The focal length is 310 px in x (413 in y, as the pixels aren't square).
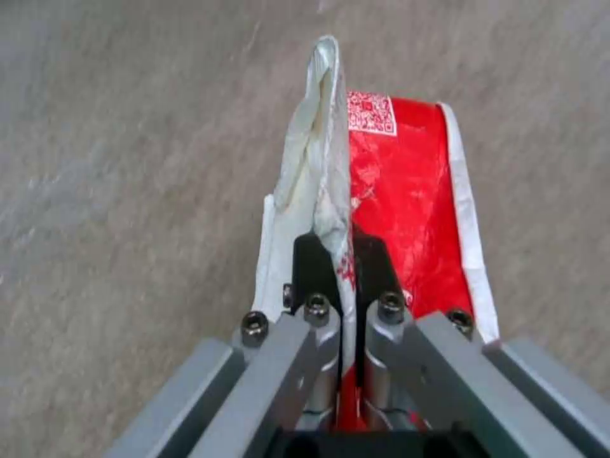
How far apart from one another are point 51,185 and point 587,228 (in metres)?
0.303

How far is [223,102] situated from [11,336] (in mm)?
149

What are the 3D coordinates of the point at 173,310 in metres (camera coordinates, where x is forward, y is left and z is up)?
(0.155, 0.067, -0.030)

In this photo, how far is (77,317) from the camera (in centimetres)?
15.7

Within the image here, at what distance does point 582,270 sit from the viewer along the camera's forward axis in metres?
0.149

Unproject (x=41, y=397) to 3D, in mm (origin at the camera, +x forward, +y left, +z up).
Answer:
(144, 124, -59)

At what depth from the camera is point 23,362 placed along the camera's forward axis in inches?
5.92

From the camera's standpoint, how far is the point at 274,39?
223mm

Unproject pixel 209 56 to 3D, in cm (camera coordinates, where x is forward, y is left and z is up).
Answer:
(22.1, 7.0, 9.4)

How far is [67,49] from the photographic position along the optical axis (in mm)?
236

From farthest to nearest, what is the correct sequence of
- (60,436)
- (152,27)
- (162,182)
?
1. (152,27)
2. (162,182)
3. (60,436)

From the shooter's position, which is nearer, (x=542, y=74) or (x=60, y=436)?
(x=60, y=436)

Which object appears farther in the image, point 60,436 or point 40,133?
point 40,133

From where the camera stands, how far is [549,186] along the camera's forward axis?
16.6 centimetres

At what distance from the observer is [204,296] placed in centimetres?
15.6

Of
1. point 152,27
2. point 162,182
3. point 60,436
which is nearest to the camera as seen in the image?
point 60,436

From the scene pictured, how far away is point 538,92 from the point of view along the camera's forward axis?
19.0cm

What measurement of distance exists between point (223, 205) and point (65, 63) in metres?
0.167

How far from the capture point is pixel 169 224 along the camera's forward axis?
6.80 inches

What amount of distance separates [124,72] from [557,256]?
28.2cm

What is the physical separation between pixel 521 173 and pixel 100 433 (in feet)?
0.764

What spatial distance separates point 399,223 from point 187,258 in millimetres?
110
